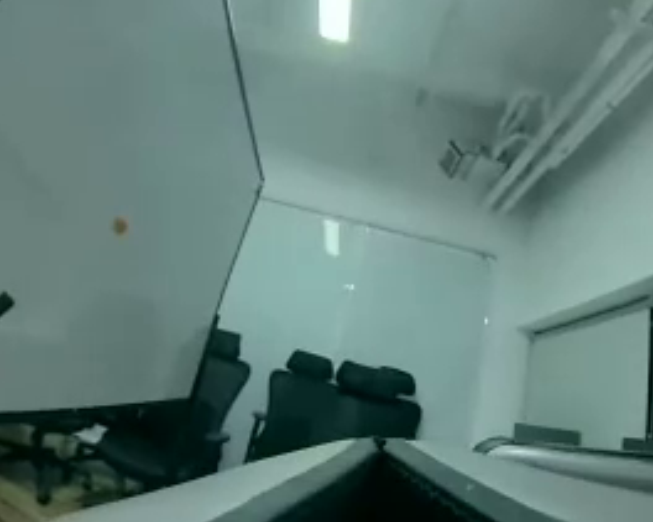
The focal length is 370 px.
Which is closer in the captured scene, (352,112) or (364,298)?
(364,298)

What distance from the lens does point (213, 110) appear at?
0.95 metres

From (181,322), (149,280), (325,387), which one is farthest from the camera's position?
(325,387)

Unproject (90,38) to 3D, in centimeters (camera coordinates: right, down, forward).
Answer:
(-34.8, -31.7, 45.7)

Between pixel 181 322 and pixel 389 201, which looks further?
pixel 389 201

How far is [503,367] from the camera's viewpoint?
9.597 ft

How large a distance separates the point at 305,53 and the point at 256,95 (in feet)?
2.19

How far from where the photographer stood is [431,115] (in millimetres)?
3542

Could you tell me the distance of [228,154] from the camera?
3.820ft

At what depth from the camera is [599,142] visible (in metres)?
2.34

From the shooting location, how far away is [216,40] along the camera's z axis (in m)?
0.83

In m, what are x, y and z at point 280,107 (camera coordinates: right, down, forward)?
(-0.473, -1.517, 3.562)

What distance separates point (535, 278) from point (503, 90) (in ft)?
5.58

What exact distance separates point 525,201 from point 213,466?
11.393 ft

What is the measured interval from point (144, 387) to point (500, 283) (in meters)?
3.02

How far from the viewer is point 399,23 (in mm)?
2674

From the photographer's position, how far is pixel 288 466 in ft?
0.30

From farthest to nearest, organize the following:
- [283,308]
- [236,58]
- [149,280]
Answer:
[283,308] → [236,58] → [149,280]

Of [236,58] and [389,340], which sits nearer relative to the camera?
[236,58]

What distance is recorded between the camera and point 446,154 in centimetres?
336.2

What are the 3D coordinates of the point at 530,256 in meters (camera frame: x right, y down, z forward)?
(1.880, -0.047, 3.130)

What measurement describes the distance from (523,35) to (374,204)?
1.88 metres

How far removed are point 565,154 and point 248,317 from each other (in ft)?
9.18
